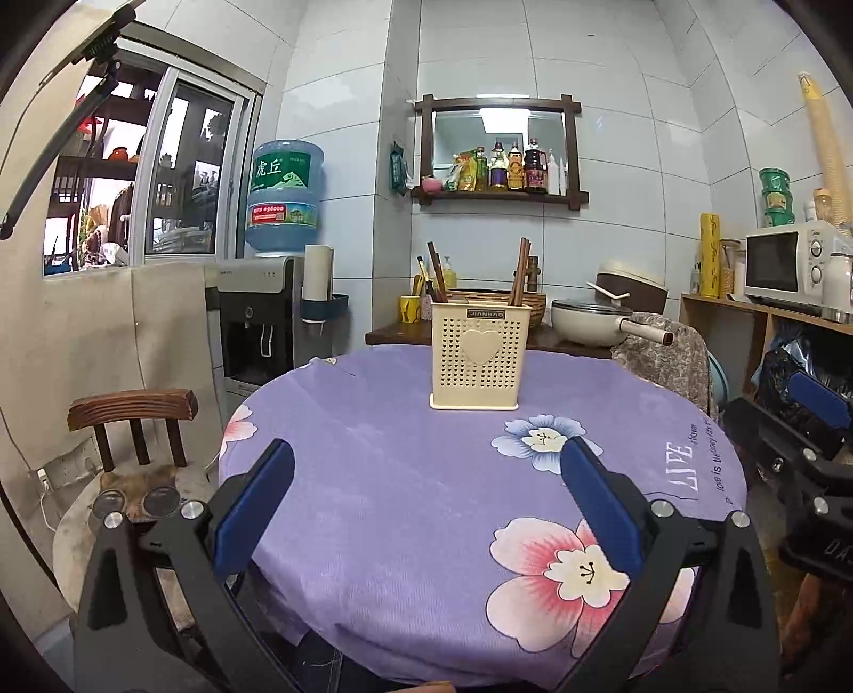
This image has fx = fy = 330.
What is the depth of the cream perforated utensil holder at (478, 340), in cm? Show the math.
Actual size: about 13.0 cm
Edges: (432, 354), (523, 356)
Size in pixels = sqrt((523 - 432)^2 + (356 - 354)^2) = 91 px
Distance = focal length * actual size / size in pixels = 330 * 13.0 / 91 = 47.1 cm
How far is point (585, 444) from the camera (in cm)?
9.7
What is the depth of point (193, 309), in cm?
87.4
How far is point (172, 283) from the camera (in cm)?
78.0
